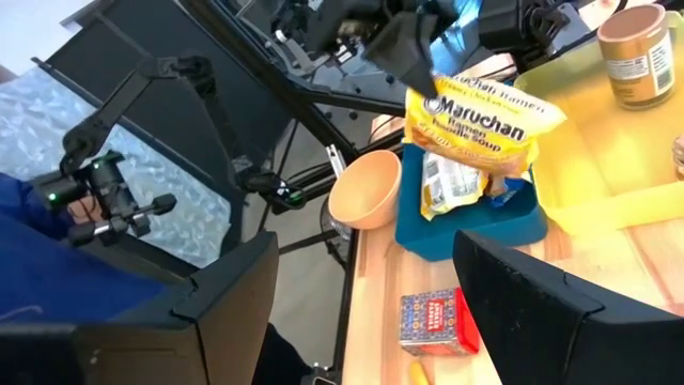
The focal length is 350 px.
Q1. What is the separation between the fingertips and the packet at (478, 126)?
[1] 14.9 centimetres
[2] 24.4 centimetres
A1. 2

